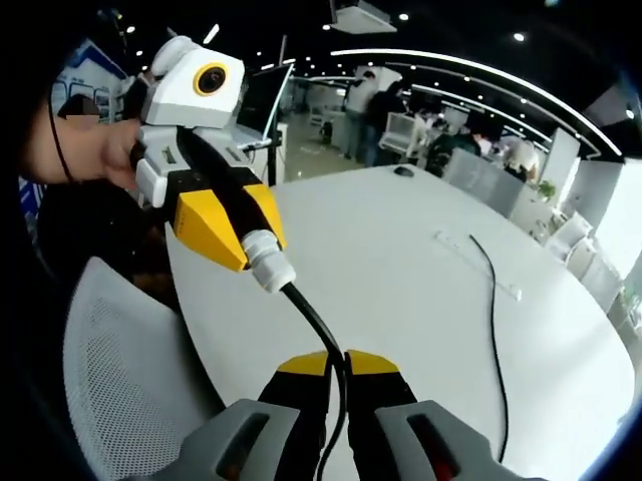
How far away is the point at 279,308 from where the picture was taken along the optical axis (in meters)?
0.31

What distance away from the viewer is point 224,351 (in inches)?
9.45

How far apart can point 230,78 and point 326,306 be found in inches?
12.46

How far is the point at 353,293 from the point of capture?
354 millimetres

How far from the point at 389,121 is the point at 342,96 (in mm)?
1904

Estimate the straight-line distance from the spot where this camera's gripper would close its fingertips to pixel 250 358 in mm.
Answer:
181

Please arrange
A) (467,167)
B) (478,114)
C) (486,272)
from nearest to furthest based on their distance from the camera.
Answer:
(486,272) < (467,167) < (478,114)

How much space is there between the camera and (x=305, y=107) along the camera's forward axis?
4.13m

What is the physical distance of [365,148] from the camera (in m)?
3.02

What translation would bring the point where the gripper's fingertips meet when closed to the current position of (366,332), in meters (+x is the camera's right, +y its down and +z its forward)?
(0.049, 0.064, 0.171)

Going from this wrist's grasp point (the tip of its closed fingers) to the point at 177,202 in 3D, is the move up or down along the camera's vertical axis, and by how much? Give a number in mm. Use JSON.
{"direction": "up", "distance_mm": 83}

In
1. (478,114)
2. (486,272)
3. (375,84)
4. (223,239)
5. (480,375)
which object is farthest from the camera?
(375,84)

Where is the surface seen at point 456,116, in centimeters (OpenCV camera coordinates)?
(243.2, -253.8, 297.4)

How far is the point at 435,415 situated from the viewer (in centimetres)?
4.4

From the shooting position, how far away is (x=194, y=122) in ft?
0.35

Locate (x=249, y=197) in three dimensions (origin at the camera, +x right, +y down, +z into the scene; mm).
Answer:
(-45, -28, 108)

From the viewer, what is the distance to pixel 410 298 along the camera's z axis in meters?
0.36

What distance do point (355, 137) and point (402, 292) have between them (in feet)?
11.05

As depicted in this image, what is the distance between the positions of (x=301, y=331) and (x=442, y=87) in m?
5.52

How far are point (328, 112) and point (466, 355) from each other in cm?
471.1

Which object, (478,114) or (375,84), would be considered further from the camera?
(375,84)

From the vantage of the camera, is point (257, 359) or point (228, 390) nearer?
point (228, 390)

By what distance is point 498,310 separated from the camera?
343 millimetres

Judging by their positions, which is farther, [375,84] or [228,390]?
[375,84]

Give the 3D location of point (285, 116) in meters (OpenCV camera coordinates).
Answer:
(-1.078, -3.119, 4.260)

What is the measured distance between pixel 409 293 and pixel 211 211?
35.8cm

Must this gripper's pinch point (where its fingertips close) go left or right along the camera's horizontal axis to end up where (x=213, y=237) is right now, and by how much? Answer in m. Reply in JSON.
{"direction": "left", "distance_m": 0.058}
